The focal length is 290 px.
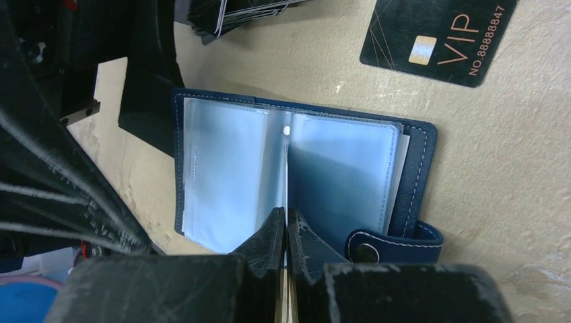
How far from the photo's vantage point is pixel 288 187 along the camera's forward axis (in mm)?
164

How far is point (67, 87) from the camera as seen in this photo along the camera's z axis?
0.16 meters

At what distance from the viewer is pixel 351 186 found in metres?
0.14

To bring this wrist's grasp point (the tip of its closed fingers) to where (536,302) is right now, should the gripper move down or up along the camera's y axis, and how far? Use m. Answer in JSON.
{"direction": "down", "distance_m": 0.024}

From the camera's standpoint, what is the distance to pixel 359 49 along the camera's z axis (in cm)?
14.0

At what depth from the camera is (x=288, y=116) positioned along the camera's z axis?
0.16 meters

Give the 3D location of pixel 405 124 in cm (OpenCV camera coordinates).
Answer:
(4.9, -1.8, 12.5)

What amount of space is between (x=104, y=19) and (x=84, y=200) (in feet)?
0.31

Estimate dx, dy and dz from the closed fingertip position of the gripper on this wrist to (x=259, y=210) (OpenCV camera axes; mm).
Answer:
(-16, 0, 22)

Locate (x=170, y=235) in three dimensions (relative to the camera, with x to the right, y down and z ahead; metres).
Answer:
(-0.113, 0.065, 0.273)

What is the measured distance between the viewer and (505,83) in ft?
0.35

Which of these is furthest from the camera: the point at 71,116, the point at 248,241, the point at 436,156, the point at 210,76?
the point at 210,76

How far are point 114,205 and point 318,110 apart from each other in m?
0.11

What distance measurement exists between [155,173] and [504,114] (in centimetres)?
27.4

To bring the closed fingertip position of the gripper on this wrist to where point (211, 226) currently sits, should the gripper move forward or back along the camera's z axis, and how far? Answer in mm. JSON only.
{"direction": "forward", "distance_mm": 40}

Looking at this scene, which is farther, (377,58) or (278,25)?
(278,25)

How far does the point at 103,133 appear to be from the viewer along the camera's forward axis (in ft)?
1.19

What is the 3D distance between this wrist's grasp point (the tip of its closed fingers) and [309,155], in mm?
34

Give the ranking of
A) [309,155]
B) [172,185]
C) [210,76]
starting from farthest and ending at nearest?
[172,185], [210,76], [309,155]

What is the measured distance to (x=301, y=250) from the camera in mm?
87

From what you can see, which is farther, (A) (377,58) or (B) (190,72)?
(B) (190,72)

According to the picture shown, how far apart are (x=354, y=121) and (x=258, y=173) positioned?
0.06 metres

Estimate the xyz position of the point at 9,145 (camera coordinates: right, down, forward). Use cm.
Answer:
(-10.9, -0.8, 11.2)

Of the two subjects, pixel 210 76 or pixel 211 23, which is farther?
pixel 210 76

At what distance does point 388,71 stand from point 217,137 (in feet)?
0.34

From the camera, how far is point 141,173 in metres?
0.30
